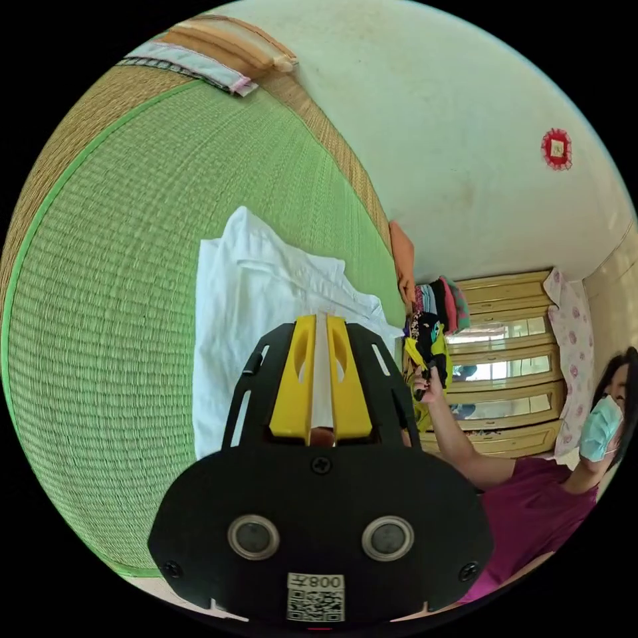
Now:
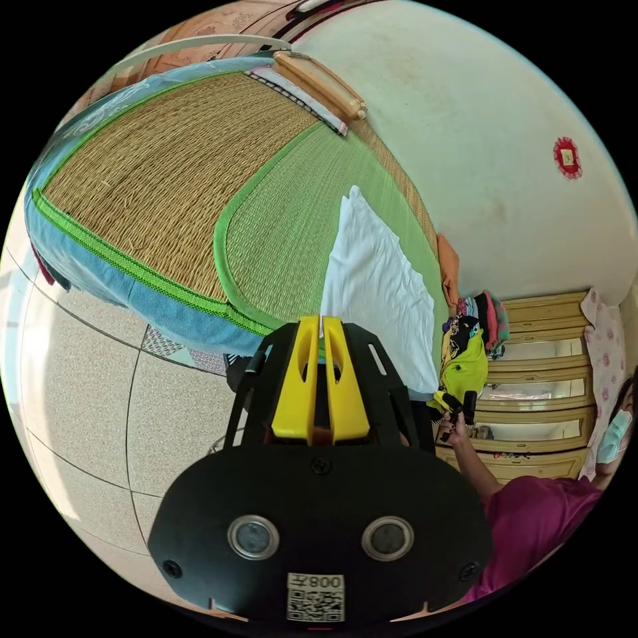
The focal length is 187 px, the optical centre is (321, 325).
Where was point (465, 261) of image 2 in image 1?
[420, 247]
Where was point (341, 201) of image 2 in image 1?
[205, 256]
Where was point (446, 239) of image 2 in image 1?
[400, 226]
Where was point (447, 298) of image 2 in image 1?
[404, 297]
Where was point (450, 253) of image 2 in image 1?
[405, 243]
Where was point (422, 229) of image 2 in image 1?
[373, 223]
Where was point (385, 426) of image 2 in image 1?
on the gripper
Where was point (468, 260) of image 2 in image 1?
[423, 245]
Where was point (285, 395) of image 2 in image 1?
moved
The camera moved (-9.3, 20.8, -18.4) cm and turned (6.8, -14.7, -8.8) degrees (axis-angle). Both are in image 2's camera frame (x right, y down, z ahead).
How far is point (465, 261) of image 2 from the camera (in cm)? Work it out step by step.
Same point in image 1: (420, 247)
Lens distortion: too large to triangulate
Depth by eye ~ 114.8 cm
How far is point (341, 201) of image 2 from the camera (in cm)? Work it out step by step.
Same point in image 1: (205, 256)
Lens distortion: too large to triangulate
Depth by eye ~ 34.3 cm
